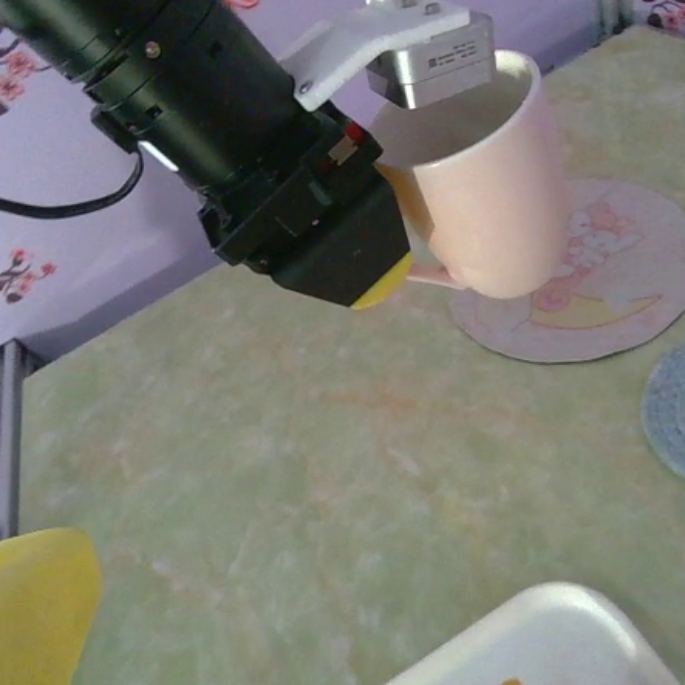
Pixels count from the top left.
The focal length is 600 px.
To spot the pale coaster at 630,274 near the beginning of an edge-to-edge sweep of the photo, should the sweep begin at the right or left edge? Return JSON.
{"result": "right"}

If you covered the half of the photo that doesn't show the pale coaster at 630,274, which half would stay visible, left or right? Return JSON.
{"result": "right"}

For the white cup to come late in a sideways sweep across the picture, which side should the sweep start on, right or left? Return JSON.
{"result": "left"}

